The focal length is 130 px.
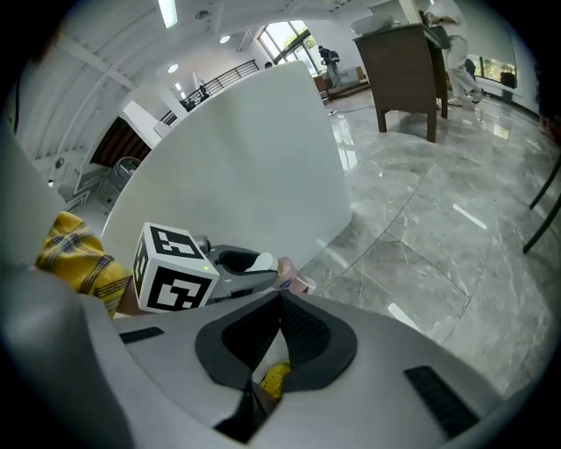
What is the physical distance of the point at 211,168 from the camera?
209 mm

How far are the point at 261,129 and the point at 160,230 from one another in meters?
0.229

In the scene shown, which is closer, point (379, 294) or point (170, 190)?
point (170, 190)

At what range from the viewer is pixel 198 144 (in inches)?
7.02

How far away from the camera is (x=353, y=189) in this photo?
24.07 inches

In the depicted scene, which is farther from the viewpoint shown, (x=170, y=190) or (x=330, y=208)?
(x=330, y=208)

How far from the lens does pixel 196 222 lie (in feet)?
0.792

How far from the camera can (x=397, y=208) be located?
1.441 ft

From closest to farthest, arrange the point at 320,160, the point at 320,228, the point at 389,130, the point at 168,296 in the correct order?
the point at 168,296 < the point at 320,160 < the point at 320,228 < the point at 389,130

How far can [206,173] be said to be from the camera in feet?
0.684

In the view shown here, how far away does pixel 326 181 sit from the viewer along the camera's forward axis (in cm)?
35.4

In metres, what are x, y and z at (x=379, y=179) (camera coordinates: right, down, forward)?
(0.502, -0.240, 0.561)

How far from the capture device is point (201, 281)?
0.108m

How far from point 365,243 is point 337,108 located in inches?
104.34

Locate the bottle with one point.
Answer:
(289, 273)

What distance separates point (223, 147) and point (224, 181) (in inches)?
2.44

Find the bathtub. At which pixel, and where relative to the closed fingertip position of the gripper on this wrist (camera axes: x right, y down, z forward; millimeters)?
(253, 150), offset (-44, -197, 121)

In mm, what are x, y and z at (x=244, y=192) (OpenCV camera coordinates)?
(-75, -70, 261)

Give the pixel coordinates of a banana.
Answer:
(275, 379)

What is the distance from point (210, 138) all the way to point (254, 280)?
9.37 inches
